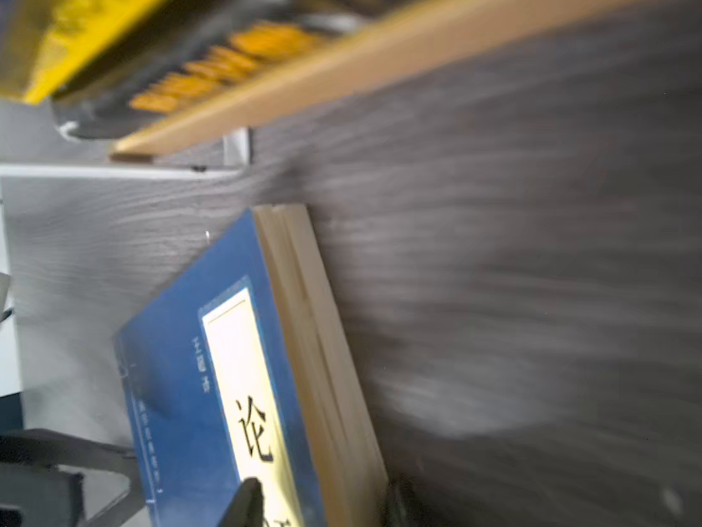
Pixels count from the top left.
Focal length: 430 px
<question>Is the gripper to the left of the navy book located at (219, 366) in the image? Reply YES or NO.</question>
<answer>NO</answer>
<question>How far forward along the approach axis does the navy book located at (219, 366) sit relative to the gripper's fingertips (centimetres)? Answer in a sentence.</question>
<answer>Only counting the approach direction, the navy book located at (219, 366) is forward of the fingertip plane by 3.0cm.</answer>
